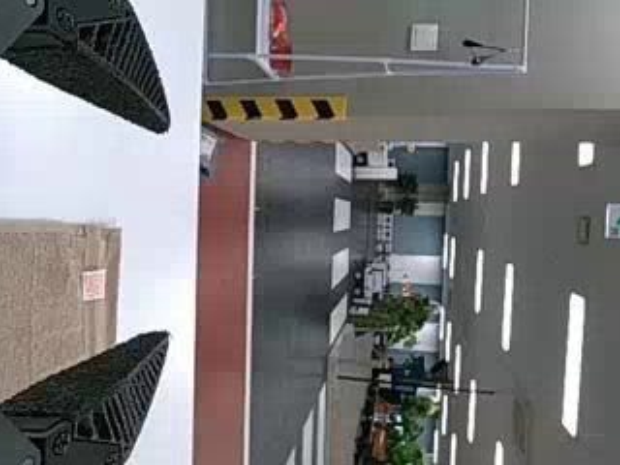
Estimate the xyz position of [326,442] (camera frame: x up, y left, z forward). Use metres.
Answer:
(-3.328, -0.269, 6.617)

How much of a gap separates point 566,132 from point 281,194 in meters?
2.385

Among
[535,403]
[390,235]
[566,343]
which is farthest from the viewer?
[390,235]

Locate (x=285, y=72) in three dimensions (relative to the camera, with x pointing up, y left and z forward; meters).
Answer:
(0.770, 0.114, 2.024)

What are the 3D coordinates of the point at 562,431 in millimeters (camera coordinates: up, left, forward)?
(-1879, -2388, 3804)

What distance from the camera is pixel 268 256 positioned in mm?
3593

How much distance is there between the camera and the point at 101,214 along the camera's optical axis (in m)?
0.432

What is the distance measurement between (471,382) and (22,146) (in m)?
9.123

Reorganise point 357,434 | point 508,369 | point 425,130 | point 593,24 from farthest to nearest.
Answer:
1. point 357,434
2. point 508,369
3. point 425,130
4. point 593,24

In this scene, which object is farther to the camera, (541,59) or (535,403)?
(535,403)

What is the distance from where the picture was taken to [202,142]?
2076 millimetres

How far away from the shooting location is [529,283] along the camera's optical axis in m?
5.021

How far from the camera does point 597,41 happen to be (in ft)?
5.768

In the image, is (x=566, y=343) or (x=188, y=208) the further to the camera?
(x=566, y=343)

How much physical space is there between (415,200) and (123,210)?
12.647m

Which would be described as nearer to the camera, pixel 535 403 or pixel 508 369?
pixel 535 403

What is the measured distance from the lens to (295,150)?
4.328m

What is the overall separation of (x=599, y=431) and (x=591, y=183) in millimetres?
1998

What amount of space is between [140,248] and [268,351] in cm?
332.7

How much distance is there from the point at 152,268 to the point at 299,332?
438.5 cm

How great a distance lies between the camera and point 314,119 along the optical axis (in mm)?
2125

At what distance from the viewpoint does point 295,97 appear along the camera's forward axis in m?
2.089

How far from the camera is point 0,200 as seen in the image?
1.072 ft
